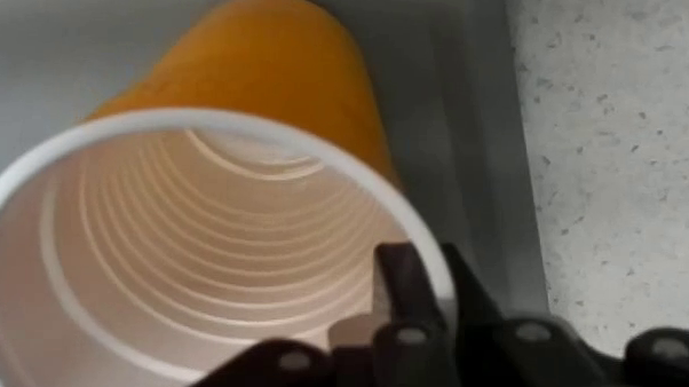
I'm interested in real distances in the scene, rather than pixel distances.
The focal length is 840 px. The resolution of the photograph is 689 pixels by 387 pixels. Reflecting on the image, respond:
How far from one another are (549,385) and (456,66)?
0.15 m

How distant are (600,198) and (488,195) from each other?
4.5 cm

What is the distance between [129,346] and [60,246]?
28mm

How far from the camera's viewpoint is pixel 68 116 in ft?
0.83

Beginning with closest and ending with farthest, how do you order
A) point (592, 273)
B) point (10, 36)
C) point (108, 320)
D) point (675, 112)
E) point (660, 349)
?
1. point (660, 349)
2. point (108, 320)
3. point (10, 36)
4. point (675, 112)
5. point (592, 273)

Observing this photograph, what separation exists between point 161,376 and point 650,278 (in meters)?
0.20

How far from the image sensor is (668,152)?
28.7 cm

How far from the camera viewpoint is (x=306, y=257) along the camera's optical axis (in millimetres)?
218

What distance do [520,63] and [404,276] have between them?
13.8cm

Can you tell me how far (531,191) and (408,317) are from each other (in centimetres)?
14.7

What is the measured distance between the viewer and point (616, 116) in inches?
10.93

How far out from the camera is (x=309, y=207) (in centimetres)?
23.4

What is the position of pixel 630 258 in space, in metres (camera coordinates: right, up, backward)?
(0.101, -0.023, -0.309)

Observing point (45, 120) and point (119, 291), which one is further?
point (45, 120)

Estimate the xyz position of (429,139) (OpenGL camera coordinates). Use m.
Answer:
(0.027, 0.017, -0.270)

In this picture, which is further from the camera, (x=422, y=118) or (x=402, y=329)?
(x=422, y=118)

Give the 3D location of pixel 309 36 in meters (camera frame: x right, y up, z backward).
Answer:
(-0.009, 0.039, -0.206)

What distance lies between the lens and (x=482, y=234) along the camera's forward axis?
0.942ft

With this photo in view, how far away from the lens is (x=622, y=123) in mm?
279

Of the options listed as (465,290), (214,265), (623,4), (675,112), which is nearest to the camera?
(465,290)

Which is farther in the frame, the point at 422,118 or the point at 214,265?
the point at 422,118

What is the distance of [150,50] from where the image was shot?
24.4 cm

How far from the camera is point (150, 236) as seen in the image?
0.21m
